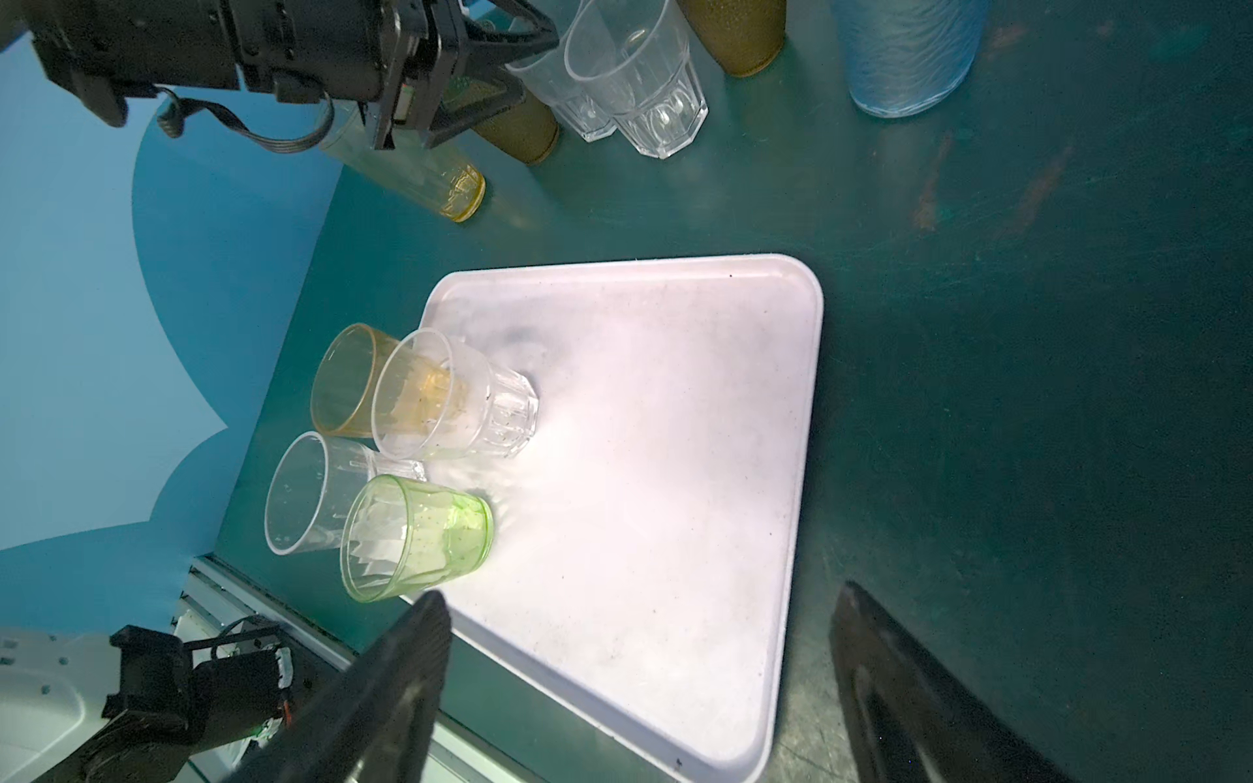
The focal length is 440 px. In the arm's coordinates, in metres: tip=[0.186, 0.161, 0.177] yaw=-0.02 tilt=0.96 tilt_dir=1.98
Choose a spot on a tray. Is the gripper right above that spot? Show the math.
Tray: pixel (624, 599)
Going straight down, the gripper lands at: (788, 569)
Error right in the image ≈ -0.103 m
Error up in the image ≈ -0.018 m
Image right, in the arm's axes = (cos(yaw), sin(yaw)) = (cos(-0.02), sin(-0.02)) = (1.000, -0.020)
Image up, in the arm's axes = (-sin(yaw), cos(yaw)) = (0.020, 1.000)
Move = error right · image right + error up · image up = -0.103 · (1.000, -0.020) + (-0.018) · (0.020, 1.000) = (-0.103, -0.016) m
New position = tip + move = (0.186, 0.161) + (-0.103, -0.016) = (0.083, 0.145) m
Length of the move = √((-0.103)² + (-0.016)²) = 0.104 m
Lined up (within 0.02 m)? 0.104 ≥ 0.02, so no
